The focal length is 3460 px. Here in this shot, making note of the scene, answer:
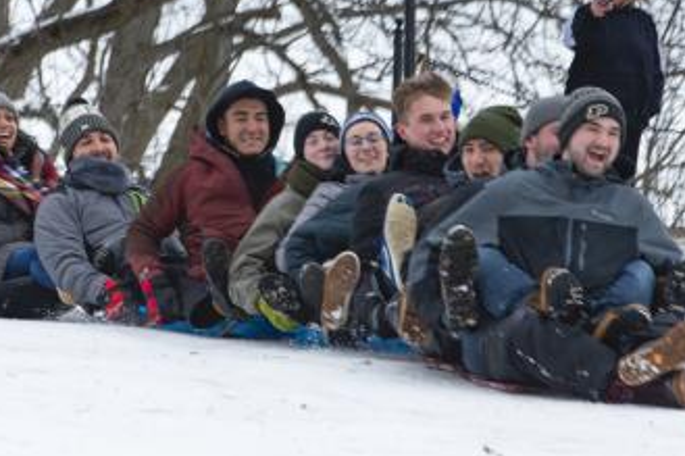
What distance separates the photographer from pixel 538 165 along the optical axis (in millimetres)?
11976

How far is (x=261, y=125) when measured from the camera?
14554 millimetres

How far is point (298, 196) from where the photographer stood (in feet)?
45.4

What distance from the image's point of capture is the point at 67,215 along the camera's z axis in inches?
584

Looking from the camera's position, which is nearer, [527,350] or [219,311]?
[527,350]

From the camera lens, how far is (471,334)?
11343 millimetres

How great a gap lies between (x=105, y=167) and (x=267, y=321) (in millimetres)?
1570

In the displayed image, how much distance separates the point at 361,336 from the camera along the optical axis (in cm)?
1354

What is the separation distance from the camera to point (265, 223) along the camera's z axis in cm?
1362

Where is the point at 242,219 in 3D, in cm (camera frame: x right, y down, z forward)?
(-41, -3, 1426)

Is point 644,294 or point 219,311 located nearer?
point 644,294

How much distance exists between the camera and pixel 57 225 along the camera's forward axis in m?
14.6

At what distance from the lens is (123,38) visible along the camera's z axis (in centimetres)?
3069

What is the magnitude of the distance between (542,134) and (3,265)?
3.23 m

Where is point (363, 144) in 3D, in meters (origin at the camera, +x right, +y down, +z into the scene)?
(0.08, -0.33, 13.84)

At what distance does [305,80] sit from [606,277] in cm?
2154

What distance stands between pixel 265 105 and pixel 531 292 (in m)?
3.65

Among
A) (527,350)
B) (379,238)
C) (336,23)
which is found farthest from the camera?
(336,23)

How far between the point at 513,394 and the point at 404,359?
1935mm

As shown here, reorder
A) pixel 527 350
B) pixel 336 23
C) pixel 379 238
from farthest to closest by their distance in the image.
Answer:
pixel 336 23
pixel 379 238
pixel 527 350

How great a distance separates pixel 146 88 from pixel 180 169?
16.5 m

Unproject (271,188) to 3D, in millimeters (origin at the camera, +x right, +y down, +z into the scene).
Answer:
(-300, -167, 14630)

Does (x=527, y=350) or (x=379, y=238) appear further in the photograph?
(x=379, y=238)
